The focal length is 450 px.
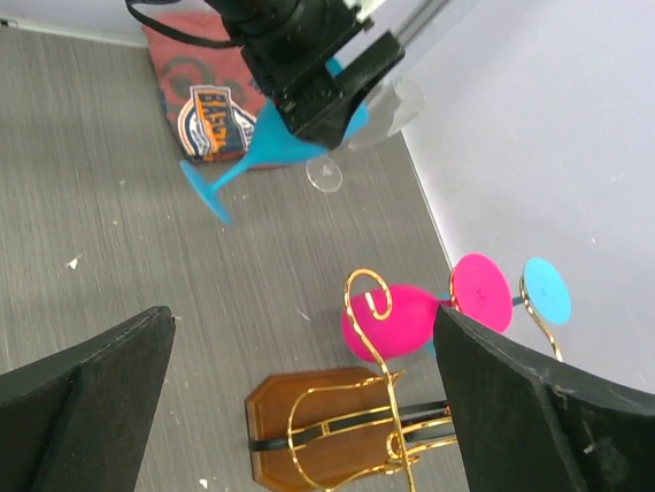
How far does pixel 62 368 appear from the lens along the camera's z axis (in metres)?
0.09

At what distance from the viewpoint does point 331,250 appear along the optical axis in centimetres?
69.1

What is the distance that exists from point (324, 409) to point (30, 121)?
19.69 inches

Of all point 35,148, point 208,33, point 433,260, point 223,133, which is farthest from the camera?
point 433,260

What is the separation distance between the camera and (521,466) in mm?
90

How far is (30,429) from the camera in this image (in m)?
0.07

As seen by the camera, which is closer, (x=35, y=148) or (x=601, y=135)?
(x=35, y=148)

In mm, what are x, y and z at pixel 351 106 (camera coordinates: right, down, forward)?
(18, -111, 365)

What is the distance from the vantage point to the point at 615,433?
0.06 metres

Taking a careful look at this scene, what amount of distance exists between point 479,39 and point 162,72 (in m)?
0.52

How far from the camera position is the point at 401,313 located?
456mm

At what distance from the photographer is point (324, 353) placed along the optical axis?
0.61 meters

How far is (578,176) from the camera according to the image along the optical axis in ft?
2.19

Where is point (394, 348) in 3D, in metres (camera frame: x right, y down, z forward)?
(0.070, 0.108, 0.475)

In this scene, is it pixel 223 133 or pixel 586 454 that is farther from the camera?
pixel 223 133

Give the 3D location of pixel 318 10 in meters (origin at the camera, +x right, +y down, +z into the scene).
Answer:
(-0.006, -0.157, 0.305)

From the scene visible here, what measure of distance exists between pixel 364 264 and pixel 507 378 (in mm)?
620

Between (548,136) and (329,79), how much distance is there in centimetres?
49.3

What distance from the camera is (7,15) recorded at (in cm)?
56.6

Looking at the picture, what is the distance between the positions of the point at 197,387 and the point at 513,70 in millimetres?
664

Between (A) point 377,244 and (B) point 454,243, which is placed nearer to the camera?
(A) point 377,244

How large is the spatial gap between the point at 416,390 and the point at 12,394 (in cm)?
65.9

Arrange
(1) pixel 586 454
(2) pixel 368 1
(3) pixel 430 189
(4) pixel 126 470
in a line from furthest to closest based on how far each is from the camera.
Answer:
(3) pixel 430 189
(2) pixel 368 1
(4) pixel 126 470
(1) pixel 586 454
